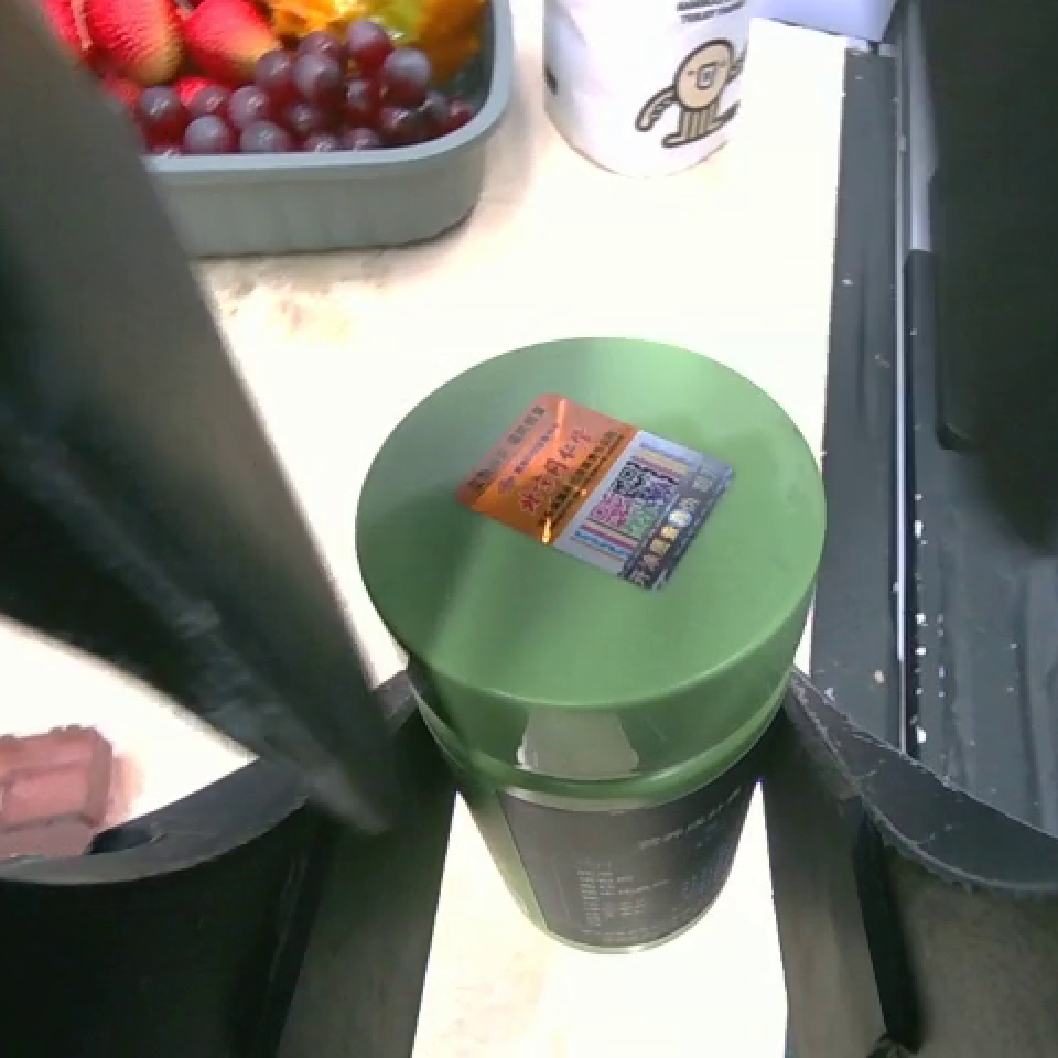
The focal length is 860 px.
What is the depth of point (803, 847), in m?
0.101
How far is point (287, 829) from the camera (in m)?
0.077
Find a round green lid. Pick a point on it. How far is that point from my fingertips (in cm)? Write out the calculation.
Where the fingertips would meet: pixel (610, 677), depth ≈ 14.8 cm
Round green lid: pixel (607, 651), depth ≈ 8.1 cm
Ahead = object depth − fingertip depth = 8.1 − 14.8 = -6.7 cm
Right of the fingertips ≈ 0.3 cm
Down from the fingertips ≈ -1.4 cm
Straight-line distance = √(ahead² + right² + down²) = √((-6.7)² + 0.3² + (-1.4)²) = 6.9 cm
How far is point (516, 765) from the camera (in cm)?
9.2
